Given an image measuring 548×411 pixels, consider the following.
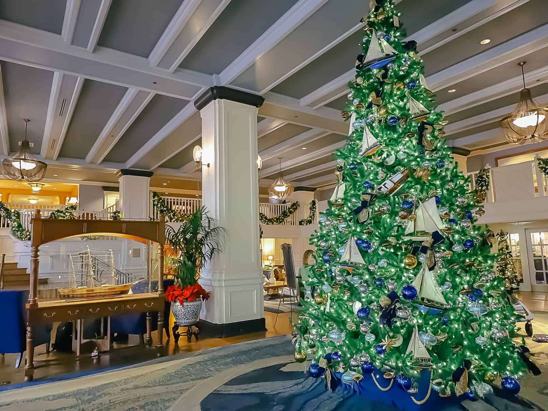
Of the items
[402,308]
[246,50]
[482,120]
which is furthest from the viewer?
[482,120]

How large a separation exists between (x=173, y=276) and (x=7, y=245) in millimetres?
9046

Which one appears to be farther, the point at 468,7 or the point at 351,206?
the point at 468,7

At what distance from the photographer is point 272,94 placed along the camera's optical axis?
20.1ft

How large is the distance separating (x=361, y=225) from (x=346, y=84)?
12.5 feet

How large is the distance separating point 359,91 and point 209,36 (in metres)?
2.61

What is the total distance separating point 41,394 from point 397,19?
13.7ft

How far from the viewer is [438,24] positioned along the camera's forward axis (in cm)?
434

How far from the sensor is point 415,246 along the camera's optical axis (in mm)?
2382

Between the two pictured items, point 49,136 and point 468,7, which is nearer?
point 468,7

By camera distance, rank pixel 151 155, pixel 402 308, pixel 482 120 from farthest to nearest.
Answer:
pixel 151 155 → pixel 482 120 → pixel 402 308

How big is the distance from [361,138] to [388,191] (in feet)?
1.59

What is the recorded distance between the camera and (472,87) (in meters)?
6.25

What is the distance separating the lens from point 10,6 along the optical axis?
399cm

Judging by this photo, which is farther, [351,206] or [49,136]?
[49,136]

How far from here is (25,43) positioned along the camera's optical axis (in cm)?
440

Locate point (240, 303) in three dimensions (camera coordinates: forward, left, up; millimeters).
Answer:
(5314, 483, -1427)

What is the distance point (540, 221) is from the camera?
33.0 ft

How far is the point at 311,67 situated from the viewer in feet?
17.6

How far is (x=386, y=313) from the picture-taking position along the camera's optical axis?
2.27m

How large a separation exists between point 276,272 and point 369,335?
10.5 meters

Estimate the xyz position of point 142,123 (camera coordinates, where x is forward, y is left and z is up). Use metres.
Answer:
(7.58, 2.72, 1.70)

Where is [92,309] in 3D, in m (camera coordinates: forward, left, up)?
(4.10, 2.04, -1.16)
